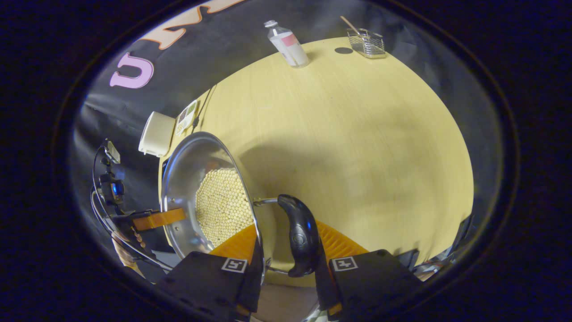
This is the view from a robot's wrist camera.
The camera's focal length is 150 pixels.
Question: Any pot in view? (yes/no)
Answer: Yes.

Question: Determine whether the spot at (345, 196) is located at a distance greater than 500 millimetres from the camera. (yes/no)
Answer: No.

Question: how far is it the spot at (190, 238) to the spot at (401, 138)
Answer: 475 millimetres.

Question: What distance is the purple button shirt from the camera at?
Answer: Not in this picture.

